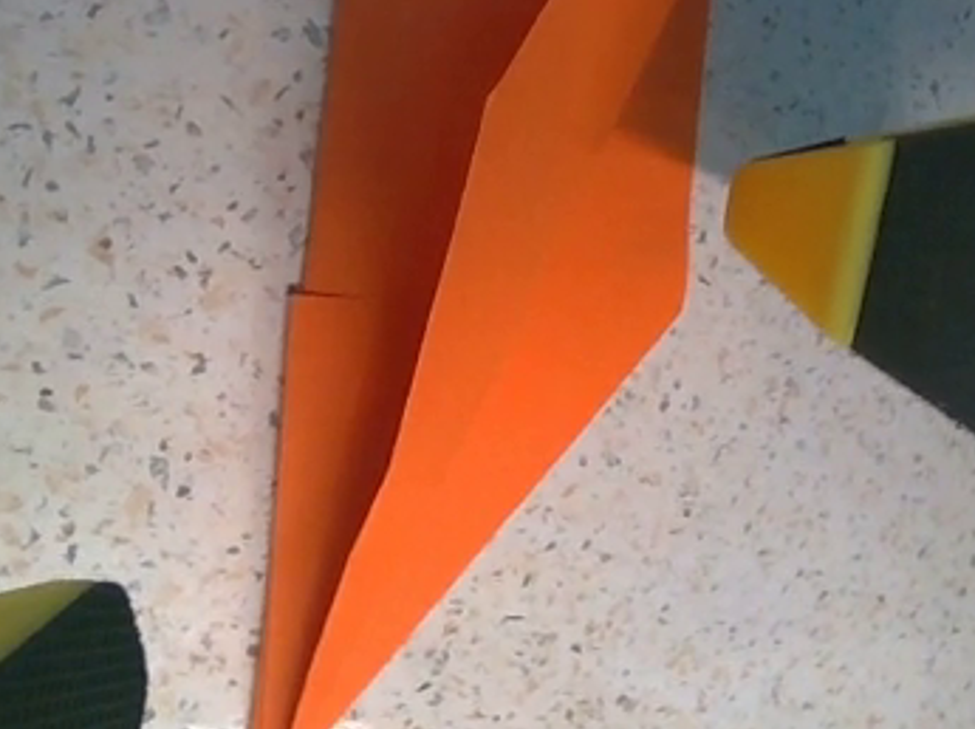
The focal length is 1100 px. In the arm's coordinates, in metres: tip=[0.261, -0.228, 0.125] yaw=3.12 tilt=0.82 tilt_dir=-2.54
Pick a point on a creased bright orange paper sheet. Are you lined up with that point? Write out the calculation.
Creased bright orange paper sheet: at (498, 244)
Spot straight below the gripper: (145, 430)
Error right in the picture ≈ 0.058 m
Error up in the picture ≈ 0.029 m
Picture right, in the arm's axes = (cos(yaw), sin(yaw)) = (cos(3.12), sin(3.12)) = (-1.000, 0.022)
Picture up, in the arm's axes = (-sin(yaw), cos(yaw)) = (-0.022, -1.000)
Move = error right · picture right + error up · picture up = 0.058 · (-1.000, 0.022) + 0.029 · (-0.022, -1.000) = (-0.059, -0.028) m
New position = tip + move = (0.261, -0.228) + (-0.059, -0.028) = (0.202, -0.256) m
Length of the move = √((-0.059)² + (-0.028)²) = 0.065 m
Lined up (within 0.02 m)? 0.065 ≥ 0.02, so no
